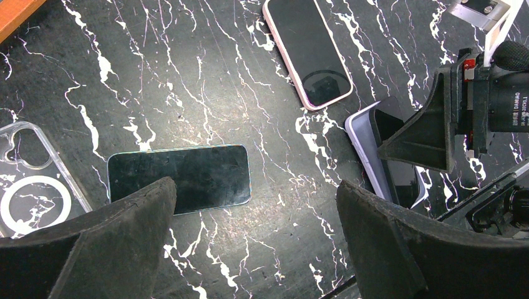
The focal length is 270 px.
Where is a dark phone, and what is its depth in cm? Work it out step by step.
Pixel: (208, 170)
Opposite edges: (109, 186), (249, 176)
Size in pixels = √((249 - 109)² + (186 - 176)²) = 140 px
Physical size ≈ 14.5 cm
Depth = focal length × physical size / size in pixels = 270 × 14.5 / 140 = 28.0 cm
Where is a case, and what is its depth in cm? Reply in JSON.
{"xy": [43, 200], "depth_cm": 25.6}
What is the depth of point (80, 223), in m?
0.084
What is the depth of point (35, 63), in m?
0.265
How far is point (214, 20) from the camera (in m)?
0.322
